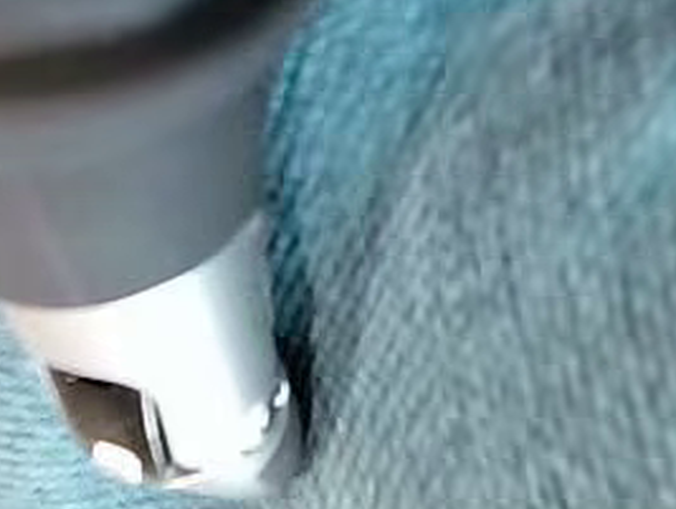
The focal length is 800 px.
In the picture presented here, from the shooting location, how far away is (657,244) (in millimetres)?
88

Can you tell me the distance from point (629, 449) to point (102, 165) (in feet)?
0.22

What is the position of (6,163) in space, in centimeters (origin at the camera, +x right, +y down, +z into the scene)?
(-2.5, -0.7, 5.9)

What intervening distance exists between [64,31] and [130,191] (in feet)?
0.05

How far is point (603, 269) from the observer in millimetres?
91

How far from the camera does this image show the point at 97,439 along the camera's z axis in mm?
84

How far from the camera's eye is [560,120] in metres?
0.09

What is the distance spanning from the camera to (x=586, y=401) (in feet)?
0.31

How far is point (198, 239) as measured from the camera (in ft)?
0.23

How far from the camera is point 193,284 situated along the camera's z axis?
0.239ft

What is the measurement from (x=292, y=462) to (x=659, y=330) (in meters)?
0.05

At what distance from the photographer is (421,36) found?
3.67 inches

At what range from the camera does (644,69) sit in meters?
0.09

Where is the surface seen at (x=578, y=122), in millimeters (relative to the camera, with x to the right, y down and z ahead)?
(27, -15, 89)

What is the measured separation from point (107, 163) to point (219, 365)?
2.6 centimetres

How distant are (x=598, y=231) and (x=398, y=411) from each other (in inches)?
1.33

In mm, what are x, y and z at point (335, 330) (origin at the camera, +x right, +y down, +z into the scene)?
(0, 9, 103)
